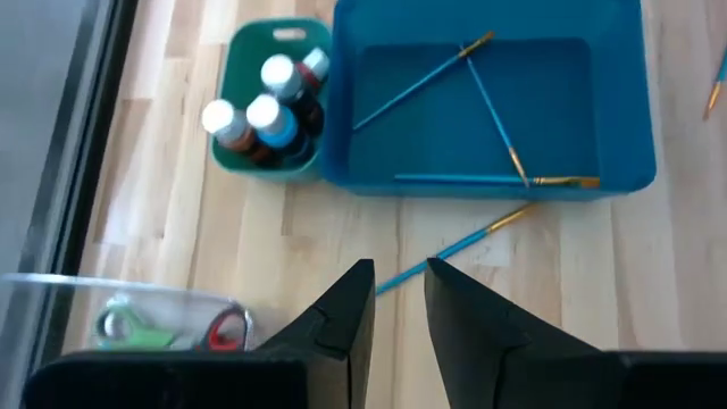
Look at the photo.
Weighing point 59,193 against the loose brush near 468,240 for camera distance, the nearer is the loose brush near 468,240.
As the crow flies, point 59,193 to the loose brush near 468,240 is 442 mm.
The range from the camera to point 384,175 is 365 mm.
The camera is separated from point 152,340 by 358 mm.
